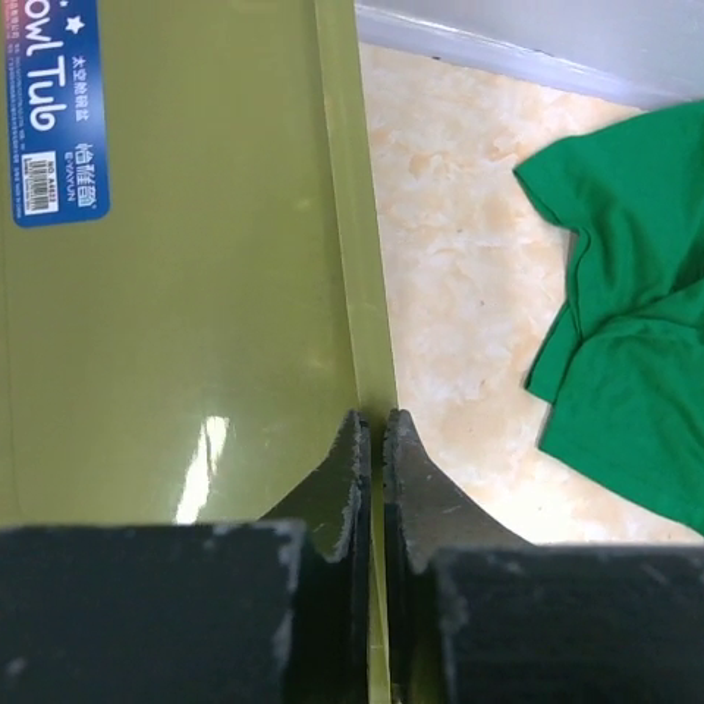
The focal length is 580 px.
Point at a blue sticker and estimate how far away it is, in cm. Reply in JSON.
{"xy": [59, 179], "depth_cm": 19.1}
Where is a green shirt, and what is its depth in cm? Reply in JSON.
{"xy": [685, 370], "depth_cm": 42.4}
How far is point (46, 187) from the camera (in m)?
0.191
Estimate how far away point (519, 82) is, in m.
0.456
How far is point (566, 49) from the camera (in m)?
0.438
